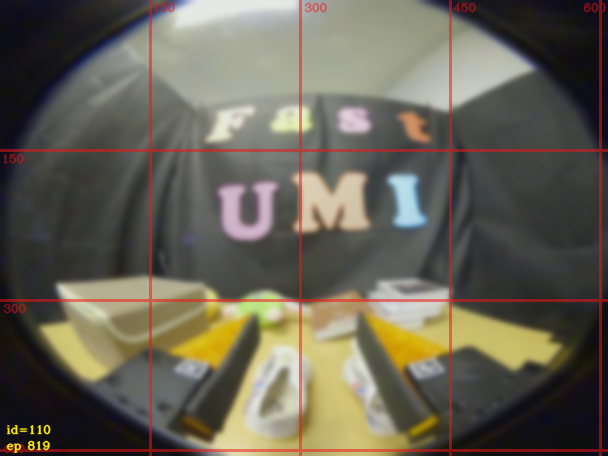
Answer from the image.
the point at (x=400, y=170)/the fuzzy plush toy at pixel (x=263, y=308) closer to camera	the fuzzy plush toy at pixel (x=263, y=308)
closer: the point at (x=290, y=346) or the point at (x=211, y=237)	the point at (x=290, y=346)
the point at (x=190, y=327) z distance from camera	304 mm
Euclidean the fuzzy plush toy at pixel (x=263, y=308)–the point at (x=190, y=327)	226 mm
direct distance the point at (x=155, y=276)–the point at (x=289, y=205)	857 mm
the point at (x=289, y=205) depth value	994 mm
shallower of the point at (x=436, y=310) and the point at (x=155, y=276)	the point at (x=436, y=310)
